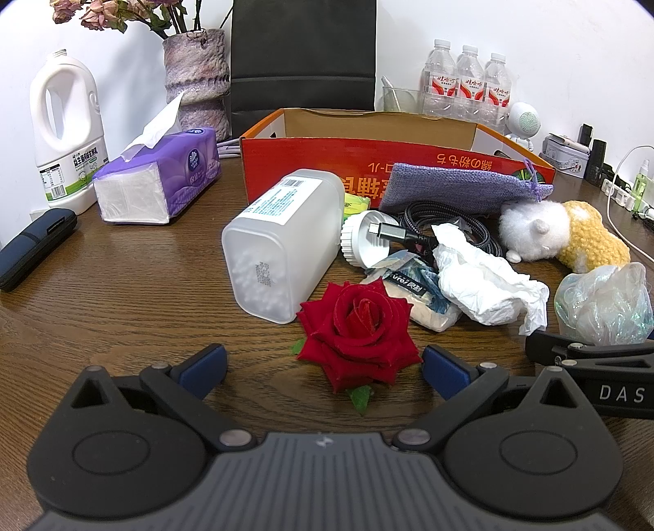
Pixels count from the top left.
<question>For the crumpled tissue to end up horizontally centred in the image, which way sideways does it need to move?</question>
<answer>left</answer>
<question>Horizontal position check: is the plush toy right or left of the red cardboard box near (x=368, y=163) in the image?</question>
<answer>right</answer>
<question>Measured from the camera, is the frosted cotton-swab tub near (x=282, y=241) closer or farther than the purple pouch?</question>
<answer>closer</answer>
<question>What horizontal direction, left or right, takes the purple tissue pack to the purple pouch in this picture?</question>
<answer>right</answer>
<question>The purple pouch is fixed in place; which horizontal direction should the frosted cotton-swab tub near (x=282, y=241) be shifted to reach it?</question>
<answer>right</answer>
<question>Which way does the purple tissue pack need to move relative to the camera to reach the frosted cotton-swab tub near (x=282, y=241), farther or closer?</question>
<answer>closer</answer>
